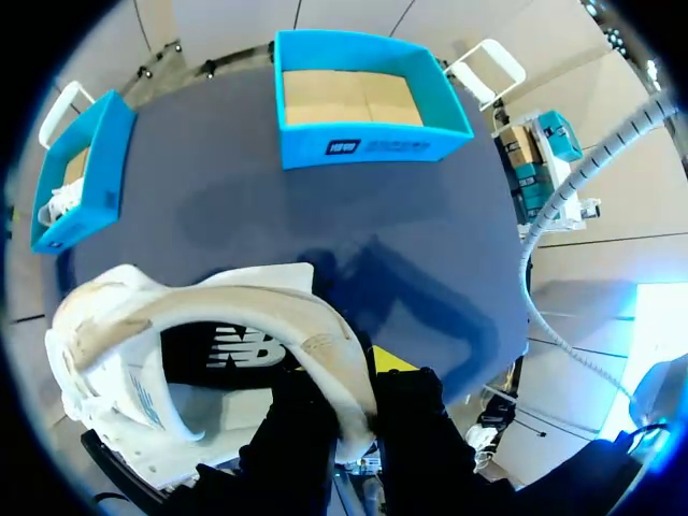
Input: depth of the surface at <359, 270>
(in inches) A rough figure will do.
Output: The camera depth at the surface at <359, 270> is 17 inches.
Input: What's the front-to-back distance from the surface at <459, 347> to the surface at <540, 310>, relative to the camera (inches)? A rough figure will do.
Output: The surface at <540, 310> is farther from the camera than the surface at <459, 347> by 38 inches.
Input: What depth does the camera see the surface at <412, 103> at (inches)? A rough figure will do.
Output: The surface at <412, 103> lies at roughly 19 inches from the camera.
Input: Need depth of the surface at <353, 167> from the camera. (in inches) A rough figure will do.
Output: The surface at <353, 167> is at a depth of 17 inches.
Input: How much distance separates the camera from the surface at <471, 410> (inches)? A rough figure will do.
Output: From the viewpoint of this photo, the surface at <471, 410> is 61 inches away.
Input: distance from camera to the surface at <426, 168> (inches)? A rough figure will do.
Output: The camera depth at the surface at <426, 168> is 19 inches.
